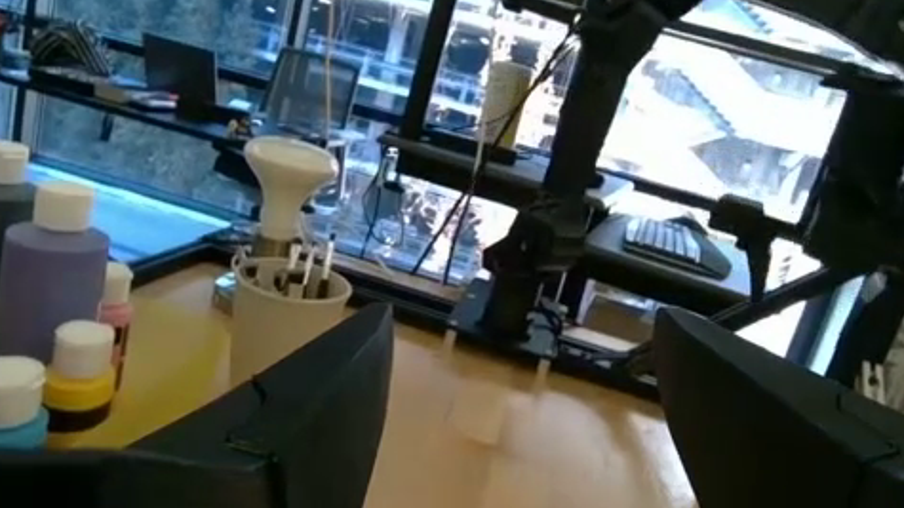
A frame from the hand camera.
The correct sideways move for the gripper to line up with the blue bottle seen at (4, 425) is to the left.
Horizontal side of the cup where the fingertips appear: right
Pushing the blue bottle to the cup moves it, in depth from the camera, farther
